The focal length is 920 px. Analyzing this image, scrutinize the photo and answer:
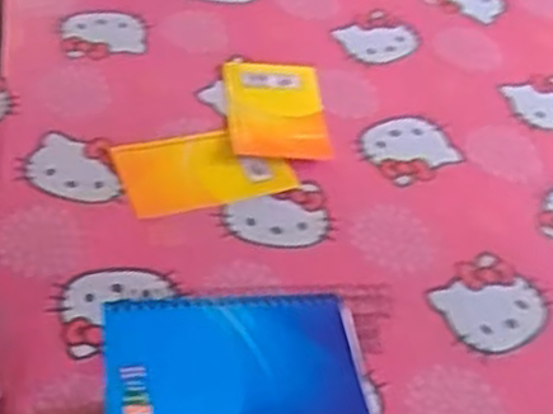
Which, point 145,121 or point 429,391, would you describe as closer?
point 429,391

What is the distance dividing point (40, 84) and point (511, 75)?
431 millimetres

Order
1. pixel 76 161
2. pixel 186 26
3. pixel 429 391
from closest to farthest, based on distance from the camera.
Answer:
1. pixel 429 391
2. pixel 76 161
3. pixel 186 26

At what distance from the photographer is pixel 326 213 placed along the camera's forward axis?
0.701 m

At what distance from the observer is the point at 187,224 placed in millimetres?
679

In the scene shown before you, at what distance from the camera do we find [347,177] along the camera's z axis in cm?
73.8

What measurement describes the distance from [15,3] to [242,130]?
27.3cm

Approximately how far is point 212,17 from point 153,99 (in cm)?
15.4

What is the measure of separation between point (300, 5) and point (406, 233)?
1.012ft

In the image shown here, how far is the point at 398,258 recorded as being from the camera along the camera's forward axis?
0.678 meters

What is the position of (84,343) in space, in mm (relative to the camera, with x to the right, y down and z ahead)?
(-124, 88, 588)

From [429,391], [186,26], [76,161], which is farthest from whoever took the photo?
[186,26]

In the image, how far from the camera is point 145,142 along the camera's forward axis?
73.2 cm

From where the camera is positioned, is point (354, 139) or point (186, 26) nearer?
point (354, 139)

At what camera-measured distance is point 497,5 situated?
3.156 ft

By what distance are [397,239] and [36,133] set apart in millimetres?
291

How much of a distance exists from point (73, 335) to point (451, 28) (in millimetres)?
513

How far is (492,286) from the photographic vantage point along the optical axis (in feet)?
2.221

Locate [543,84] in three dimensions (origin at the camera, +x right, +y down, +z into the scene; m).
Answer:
(0.242, -0.113, 0.863)

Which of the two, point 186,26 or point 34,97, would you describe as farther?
point 186,26

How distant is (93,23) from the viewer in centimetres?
83.1

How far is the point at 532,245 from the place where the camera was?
0.714 metres

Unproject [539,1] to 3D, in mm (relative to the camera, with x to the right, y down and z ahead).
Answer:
(273, -215, 984)
